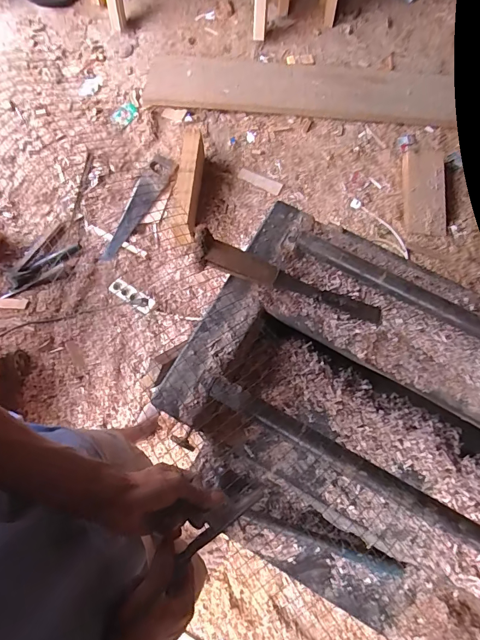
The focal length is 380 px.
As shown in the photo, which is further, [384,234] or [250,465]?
[384,234]

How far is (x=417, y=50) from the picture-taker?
1877 mm

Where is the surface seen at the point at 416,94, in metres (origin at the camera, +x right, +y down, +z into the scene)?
(0.805, -1.030, 1.740)

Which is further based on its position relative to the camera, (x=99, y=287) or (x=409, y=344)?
(x=99, y=287)

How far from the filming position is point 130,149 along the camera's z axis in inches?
70.22

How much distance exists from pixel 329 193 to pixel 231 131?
1.824ft

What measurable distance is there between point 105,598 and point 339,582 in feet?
1.435

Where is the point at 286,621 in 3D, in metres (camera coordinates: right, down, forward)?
(0.130, 0.835, 1.057)

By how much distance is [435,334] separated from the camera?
23.13 inches

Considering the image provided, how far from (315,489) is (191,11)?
2.375 metres

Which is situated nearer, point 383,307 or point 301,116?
point 383,307

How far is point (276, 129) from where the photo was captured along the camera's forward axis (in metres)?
1.717

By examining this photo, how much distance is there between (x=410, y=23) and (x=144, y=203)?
65.42 inches

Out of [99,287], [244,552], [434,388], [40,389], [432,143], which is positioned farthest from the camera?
[432,143]

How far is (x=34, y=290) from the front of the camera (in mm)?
1461

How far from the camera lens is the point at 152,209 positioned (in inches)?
61.58

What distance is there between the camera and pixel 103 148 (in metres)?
1.796

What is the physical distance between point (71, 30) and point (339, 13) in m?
1.368

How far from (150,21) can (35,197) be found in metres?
1.116

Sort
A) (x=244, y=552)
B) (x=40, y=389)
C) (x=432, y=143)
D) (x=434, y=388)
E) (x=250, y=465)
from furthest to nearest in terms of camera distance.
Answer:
(x=432, y=143) → (x=40, y=389) → (x=244, y=552) → (x=250, y=465) → (x=434, y=388)

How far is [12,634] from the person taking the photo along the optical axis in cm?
24.3

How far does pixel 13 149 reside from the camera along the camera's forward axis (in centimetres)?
174.8

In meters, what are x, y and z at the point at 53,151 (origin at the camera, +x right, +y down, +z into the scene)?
(-0.838, -0.754, 1.709)
